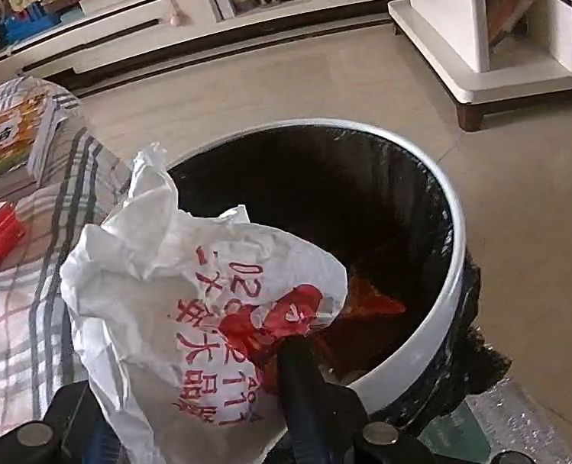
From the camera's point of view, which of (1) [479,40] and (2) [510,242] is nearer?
(2) [510,242]

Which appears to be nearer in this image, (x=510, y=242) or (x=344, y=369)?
(x=344, y=369)

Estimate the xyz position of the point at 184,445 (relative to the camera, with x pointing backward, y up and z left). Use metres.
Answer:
(-0.089, -0.044, 0.020)

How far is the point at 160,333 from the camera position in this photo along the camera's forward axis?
0.085 metres

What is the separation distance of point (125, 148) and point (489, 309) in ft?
3.689

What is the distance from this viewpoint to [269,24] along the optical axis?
5.308 feet

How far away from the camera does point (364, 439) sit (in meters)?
0.077

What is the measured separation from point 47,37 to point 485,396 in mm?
1904

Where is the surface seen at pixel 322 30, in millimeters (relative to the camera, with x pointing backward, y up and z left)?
(-1612, 728, -154)

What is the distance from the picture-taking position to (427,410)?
0.199 m

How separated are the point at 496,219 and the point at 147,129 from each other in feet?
3.507

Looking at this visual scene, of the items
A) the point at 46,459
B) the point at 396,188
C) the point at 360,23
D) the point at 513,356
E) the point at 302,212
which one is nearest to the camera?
the point at 46,459

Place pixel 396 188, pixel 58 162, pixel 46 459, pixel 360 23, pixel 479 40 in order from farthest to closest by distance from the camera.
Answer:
1. pixel 360 23
2. pixel 479 40
3. pixel 58 162
4. pixel 396 188
5. pixel 46 459

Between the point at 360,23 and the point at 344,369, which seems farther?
the point at 360,23

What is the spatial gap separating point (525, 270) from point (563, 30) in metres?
0.597

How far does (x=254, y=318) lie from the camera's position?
0.323 feet

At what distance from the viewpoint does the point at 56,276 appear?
25.4 cm

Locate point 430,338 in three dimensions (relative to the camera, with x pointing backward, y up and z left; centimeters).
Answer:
(-16.9, -4.0, -5.5)

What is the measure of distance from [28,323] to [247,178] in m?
0.158

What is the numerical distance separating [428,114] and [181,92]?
0.859 m

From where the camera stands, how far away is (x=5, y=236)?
0.287 meters

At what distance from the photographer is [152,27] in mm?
1615

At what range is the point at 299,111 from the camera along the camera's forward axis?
4.193 feet
